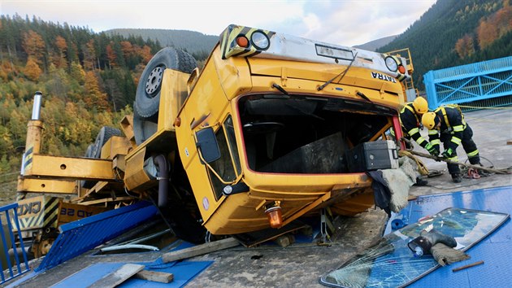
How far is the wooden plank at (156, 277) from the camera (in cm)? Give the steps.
Opposite edges: (135, 275), (173, 279)
True size ≈ 35.5 cm
Apparent size = √((173 - 135)² + (279 - 275)²) = 38 px
Focal length ≈ 330 px
Distance from the camera = focal length × true size / apparent size = 330 × 35.5 / 38 = 308.3 cm
